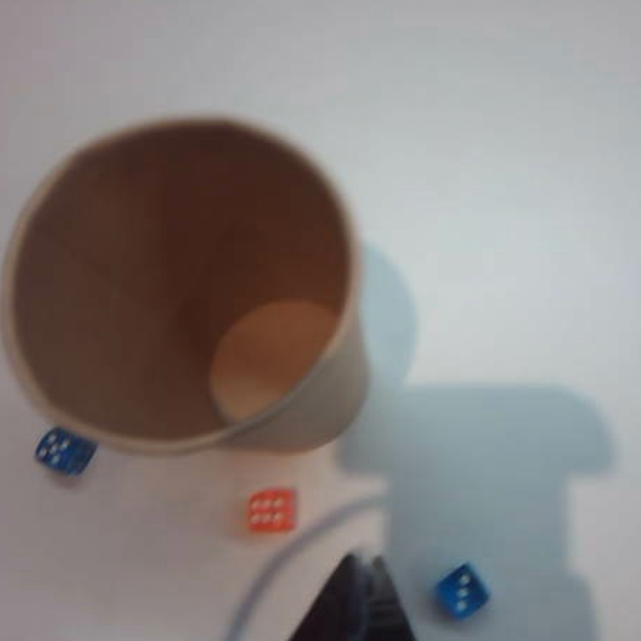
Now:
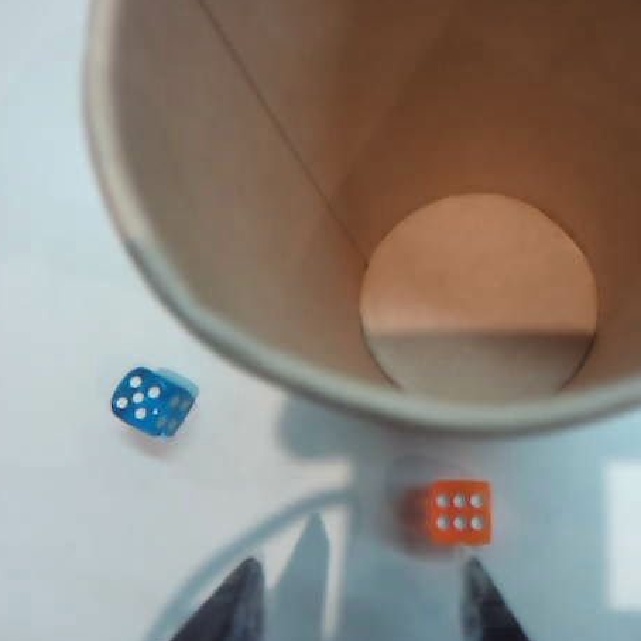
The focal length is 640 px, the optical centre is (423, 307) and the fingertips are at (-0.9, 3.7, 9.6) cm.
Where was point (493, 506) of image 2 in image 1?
[297, 507]
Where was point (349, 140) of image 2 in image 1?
[179, 287]
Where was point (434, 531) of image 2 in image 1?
[251, 527]
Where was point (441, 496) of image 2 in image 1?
[255, 503]
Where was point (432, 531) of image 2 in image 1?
[250, 525]
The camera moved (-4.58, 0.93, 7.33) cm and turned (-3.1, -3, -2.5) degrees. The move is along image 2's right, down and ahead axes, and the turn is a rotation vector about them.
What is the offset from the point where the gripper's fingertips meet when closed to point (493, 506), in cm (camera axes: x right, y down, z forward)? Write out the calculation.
Same point in image 1: (297, 507)
Lens distortion: small
With the camera's turn undone = (297, 507) rotated by (3.1, 3, 2.5) degrees = (325, 463)
Shift in x = 325 - 493 = -168 px
Pixels from centre = 325 - 423 = -98 px
Depth = (focal length × move right - pixels from centre × move ahead) / shift = (640 × (-4.58) - (-98) × 7.33) / (-168) = (-2931.2 - (-718.34)) / (-168) = -2212.86 / (-168) = 13.2 cm
Right of the camera = (x - centre x) × depth / focal length = (493 - 423) × 13.2 / 640 = 1.4 cm
Down from the camera = (y - centre y) × depth / focal length = (506 - 307) × 13.2 / 640 = 4.1 cm
Offset = (right, down, depth) - fingertips = (1.4, 4.1, 13.2) - (-0.9, 3.7, 9.6) = (2.3, 0.4, 3.6) cm
If I closed now, would that point be between the fingertips? no
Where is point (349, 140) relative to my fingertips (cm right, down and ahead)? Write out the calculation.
Same point in image 1: (179, 287)
Lens distortion: small
With the camera's turn undone = (179, 287) rotated by (3.1, 3, 2.5) degrees = (218, 243)
Shift in x = 218 - 349 = -131 px
Pixels from centre = 218 - 423 = -205 px
Depth = (focal length × move right - pixels from centre × move ahead) / shift = (640 × (-4.58) - (-205) × 7.33) / (-131) = (-2931.2 - (-1502.65)) / (-131) = -1428.55 / (-131) = 10.9 cm
Right of the camera = (x - centre x) × depth / focal length = (349 - 423) × 10.9 / 640 = -1.3 cm
Down from the camera = (y - centre y) × depth / focal length = (140 - 307) × 10.9 / 640 = -2.8 cm
Offset = (right, down, depth) - fingertips = (-1.3, -2.8, 10.9) - (-0.9, 3.7, 9.6) = (-0.4, -6.5, 1.3) cm
If I closed now, would that point be between the fingertips? no
